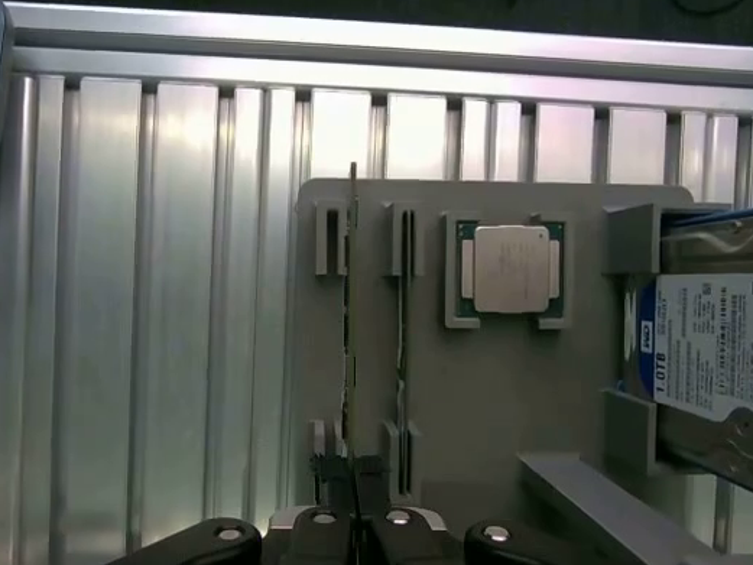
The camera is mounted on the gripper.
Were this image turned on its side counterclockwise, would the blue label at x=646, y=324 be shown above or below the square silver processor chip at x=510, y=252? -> above
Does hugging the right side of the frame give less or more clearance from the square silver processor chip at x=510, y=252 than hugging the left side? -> less
